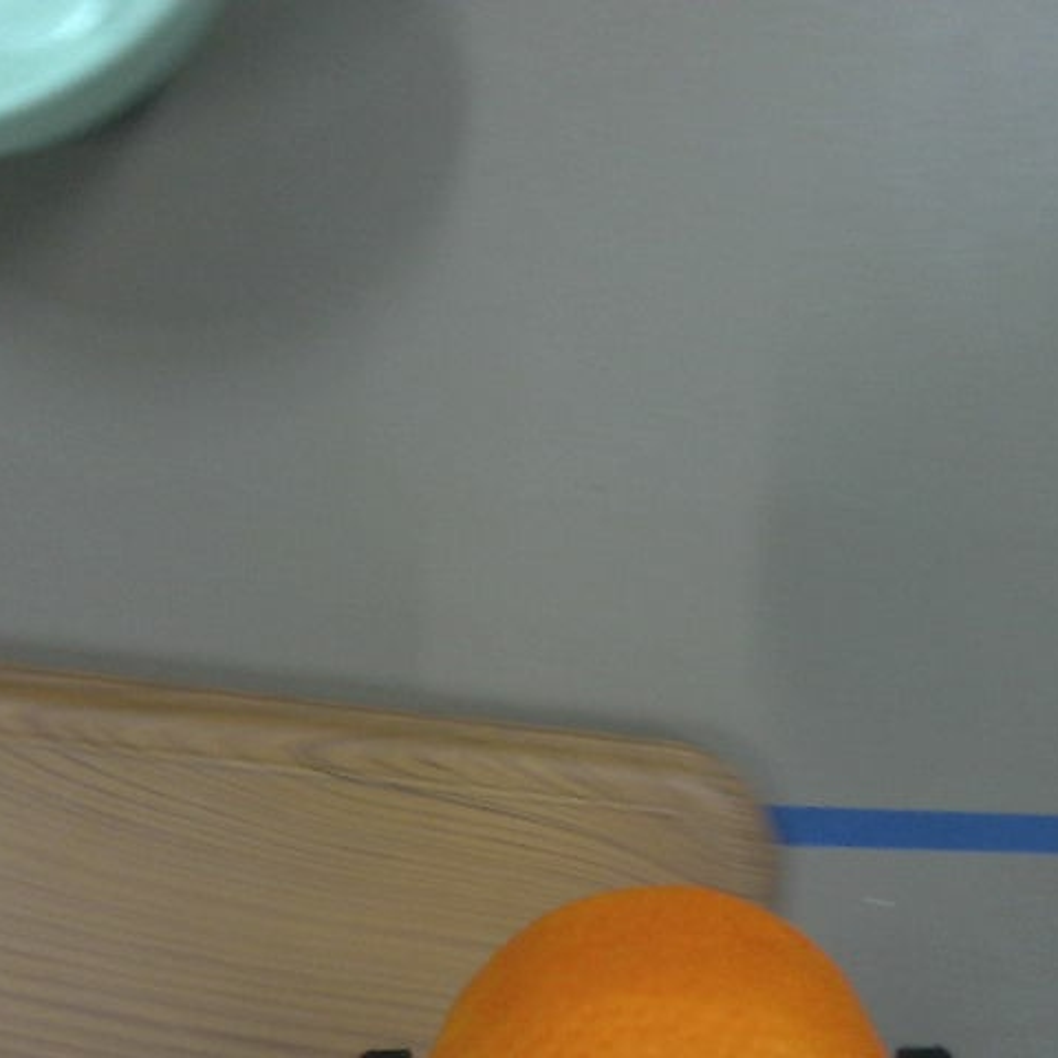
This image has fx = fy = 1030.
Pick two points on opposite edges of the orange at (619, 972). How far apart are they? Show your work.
Actual size ≈ 5.3 cm
Opposite edges: (479, 972), (840, 972)
Size in pixels = 840 − 479 = 361 px
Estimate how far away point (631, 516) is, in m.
0.253
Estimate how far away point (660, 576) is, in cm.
25.4
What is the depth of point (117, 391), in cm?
24.1
